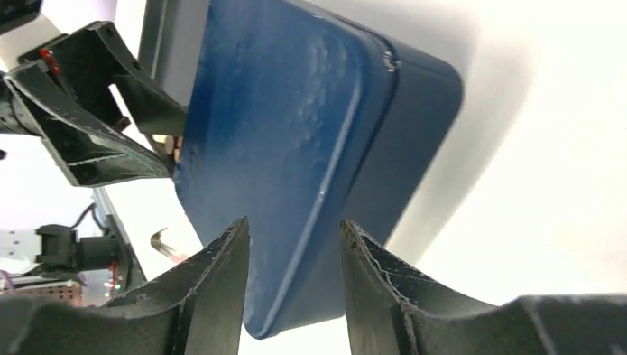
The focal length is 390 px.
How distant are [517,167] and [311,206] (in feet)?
0.312

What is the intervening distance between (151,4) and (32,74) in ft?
1.211

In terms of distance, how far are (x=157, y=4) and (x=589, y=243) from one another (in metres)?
0.605

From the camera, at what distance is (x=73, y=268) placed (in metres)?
0.659

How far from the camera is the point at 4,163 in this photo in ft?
2.754

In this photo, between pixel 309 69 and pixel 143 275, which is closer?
pixel 309 69

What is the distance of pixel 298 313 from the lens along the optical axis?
0.217 metres

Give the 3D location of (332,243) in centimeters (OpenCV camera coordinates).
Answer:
(0.9, 3.3, 19.5)

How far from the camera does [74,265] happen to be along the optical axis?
665mm

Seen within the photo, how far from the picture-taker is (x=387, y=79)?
0.529 ft

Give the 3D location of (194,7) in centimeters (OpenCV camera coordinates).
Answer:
(-14.8, -21.0, 47.8)

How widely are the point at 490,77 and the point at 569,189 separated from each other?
63mm

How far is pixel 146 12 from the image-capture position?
1.873ft

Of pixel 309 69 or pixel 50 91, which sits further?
pixel 50 91

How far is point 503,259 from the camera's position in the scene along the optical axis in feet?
0.601

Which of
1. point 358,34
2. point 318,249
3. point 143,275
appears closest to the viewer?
point 358,34

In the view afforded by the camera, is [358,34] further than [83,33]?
No

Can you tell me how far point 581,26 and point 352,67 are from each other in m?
0.095

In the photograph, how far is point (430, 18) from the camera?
0.218 m

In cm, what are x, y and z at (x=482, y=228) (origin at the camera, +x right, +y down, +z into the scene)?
(8.2, 2.5, 19.2)

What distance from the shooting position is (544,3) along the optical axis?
0.174 m

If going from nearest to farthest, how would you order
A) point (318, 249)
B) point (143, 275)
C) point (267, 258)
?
point (318, 249) < point (267, 258) < point (143, 275)

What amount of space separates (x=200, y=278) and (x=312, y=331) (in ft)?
0.729
